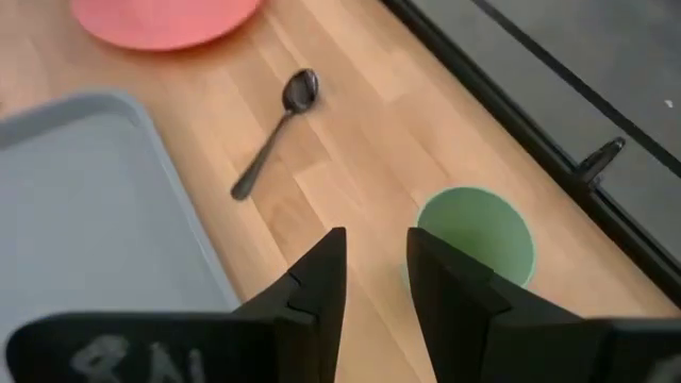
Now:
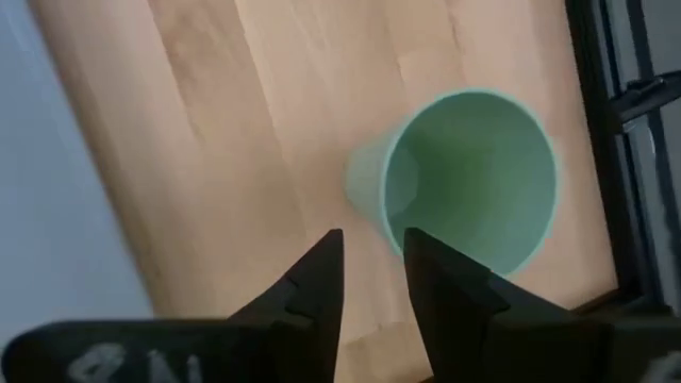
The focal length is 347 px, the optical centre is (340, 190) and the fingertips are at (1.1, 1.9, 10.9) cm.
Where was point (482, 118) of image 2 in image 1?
[467, 205]
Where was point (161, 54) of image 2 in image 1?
[268, 235]
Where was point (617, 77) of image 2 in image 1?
[568, 160]
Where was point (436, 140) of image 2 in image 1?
[442, 230]
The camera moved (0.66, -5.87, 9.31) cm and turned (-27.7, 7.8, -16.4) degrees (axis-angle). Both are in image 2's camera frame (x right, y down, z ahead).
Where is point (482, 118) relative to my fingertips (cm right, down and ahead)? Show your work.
In image 1: (467, 205)
Lens distortion: small
With the camera's turn undone = (467, 205) rotated by (27.7, -7.8, 16.4) degrees = (438, 64)
Disparity in y = 64 - 118 = -54 px
Pixels from centre = 64 - 190 = -126 px
Depth = (focal length · move down - pixels from centre · move ahead) / disparity = (347 · (-5.87) - (-126) · 9.31) / (-54) = (-2036.89 - (-1173.06)) / (-54) = -863.83 / (-54) = 16.0 cm
Right of the camera = (x - centre x) · depth / focal length = (482 - 340) · 16.0 / 347 = 6.5 cm
Down from the camera = (y - centre y) · depth / focal length = (118 - 190) · 16.0 / 347 = -3.3 cm
From the fingertips = (right, down, depth) - fingertips = (6.5, -3.3, 16.0) - (1.1, 1.9, 10.9) = (5.4, -5.2, 5.1) cm
Between the fingers? no
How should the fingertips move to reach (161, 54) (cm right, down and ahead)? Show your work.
In image 1: (268, 235)
Lens distortion: small
With the camera's turn undone = (268, 235) rotated by (27.7, -7.8, 16.4) degrees = (224, 29)
Disparity in x = 224 - 161 = 63 px
Pixels from centre = 224 - 340 = -116 px
Depth = (focal length · move right - pixels from centre · move ahead) / disparity = (347 · 0.66 - (-116) · 9.31) / 63 = (229.02 - (-1079.96)) / 63 = 1308.98 / 63 = 20.8 cm
Right of the camera = (x - centre x) · depth / focal length = (161 - 340) · 20.8 / 347 = -10.7 cm
Down from the camera = (y - centre y) · depth / focal length = (54 - 190) · 20.8 / 347 = -8.2 cm
From the fingertips = (right, down, depth) - fingertips = (-10.7, -8.2, 20.8) - (1.1, 1.9, 10.9) = (-11.8, -10.1, 9.9) cm
Between the fingers? no
